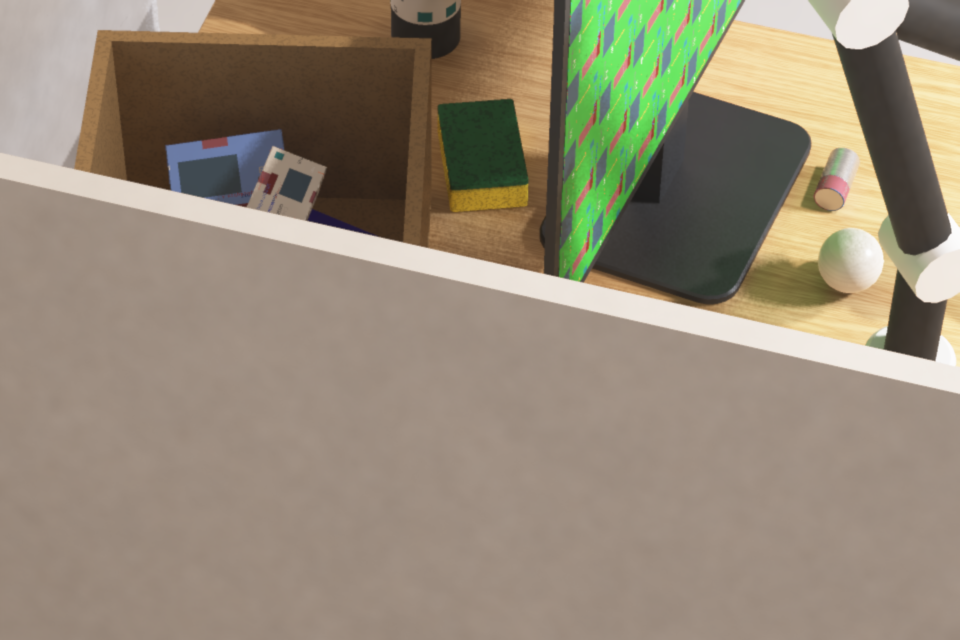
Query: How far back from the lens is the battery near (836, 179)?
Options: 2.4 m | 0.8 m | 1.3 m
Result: 2.4 m
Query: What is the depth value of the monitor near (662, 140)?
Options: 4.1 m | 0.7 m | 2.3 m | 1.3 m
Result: 2.3 m
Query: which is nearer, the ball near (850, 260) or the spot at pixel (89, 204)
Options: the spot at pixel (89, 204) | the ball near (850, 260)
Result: the spot at pixel (89, 204)
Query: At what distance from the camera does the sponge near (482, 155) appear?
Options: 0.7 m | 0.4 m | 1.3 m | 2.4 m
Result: 2.4 m
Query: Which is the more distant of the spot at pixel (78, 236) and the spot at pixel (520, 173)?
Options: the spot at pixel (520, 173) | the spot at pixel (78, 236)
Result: the spot at pixel (520, 173)
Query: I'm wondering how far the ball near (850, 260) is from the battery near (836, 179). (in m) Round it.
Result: 0.1 m
